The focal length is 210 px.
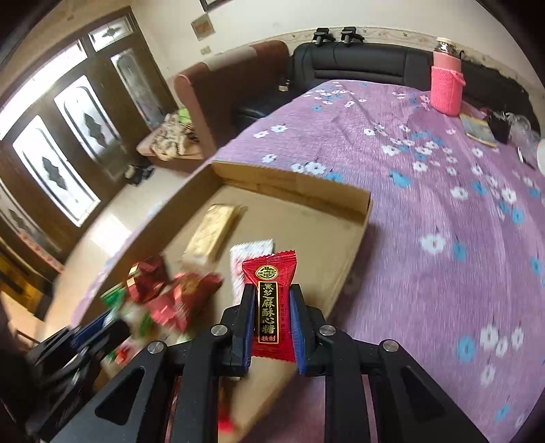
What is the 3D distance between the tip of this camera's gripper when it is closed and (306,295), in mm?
44

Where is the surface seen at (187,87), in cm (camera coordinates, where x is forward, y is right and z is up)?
(90.0, -46.4, 84.0)

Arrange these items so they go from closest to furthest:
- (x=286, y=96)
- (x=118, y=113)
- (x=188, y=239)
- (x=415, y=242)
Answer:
(x=415, y=242) < (x=188, y=239) < (x=286, y=96) < (x=118, y=113)

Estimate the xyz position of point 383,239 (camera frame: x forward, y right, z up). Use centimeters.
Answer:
(17.2, 10.5, -0.3)

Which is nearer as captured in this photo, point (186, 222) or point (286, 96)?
point (186, 222)

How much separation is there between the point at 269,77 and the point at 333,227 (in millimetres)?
1559

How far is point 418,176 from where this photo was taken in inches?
7.75

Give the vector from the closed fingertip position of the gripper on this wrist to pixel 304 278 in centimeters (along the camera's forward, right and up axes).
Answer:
(4.1, 2.8, 0.1)

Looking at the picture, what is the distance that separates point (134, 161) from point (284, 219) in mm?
3100

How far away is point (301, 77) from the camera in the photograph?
1174 mm

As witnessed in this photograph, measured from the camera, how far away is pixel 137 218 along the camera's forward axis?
5.986 ft

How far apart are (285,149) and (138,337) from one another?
0.30 metres

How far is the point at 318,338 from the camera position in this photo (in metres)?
0.07

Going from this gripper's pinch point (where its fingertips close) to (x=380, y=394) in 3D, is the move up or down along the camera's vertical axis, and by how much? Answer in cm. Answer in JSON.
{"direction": "down", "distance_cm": 1.9}

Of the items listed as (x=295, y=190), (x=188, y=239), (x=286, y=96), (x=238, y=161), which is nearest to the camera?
(x=295, y=190)

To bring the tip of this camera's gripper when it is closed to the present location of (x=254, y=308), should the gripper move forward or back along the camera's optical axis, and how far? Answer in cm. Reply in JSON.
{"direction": "back", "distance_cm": 2.8}

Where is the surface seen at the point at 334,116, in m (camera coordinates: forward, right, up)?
(0.322, 0.118, 0.215)

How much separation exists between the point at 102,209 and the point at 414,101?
10.777 ft

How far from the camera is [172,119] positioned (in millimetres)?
2009

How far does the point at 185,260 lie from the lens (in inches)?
8.11

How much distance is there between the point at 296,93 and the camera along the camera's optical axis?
1.20 metres

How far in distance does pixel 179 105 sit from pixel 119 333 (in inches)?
135.35

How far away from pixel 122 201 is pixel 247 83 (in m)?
2.12

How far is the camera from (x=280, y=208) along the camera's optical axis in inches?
8.78

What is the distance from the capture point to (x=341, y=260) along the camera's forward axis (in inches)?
6.70

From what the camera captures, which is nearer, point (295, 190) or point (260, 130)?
point (295, 190)

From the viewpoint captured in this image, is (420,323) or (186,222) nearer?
(420,323)
